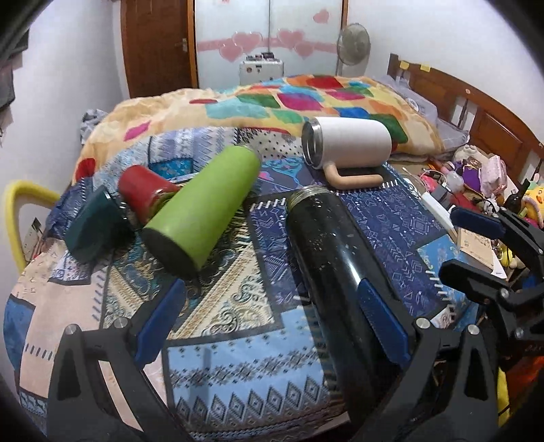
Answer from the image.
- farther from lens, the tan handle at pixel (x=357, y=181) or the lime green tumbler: the tan handle
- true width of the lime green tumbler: 59 mm
